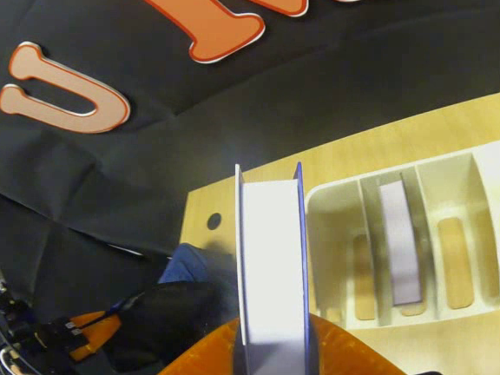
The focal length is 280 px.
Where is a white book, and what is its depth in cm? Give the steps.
Position in the image: (273, 276)
Edges: (240, 298), (308, 295)
Span in pixels = sqrt((308 - 240)^2 + (298 - 295)^2) = 68 px
True span: about 3.6 cm
Distance = focal length * true span / span in pixels = 280 * 3.6 / 68 = 14.8 cm
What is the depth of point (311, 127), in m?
0.57
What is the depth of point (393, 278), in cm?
24.7
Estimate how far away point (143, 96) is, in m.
0.44
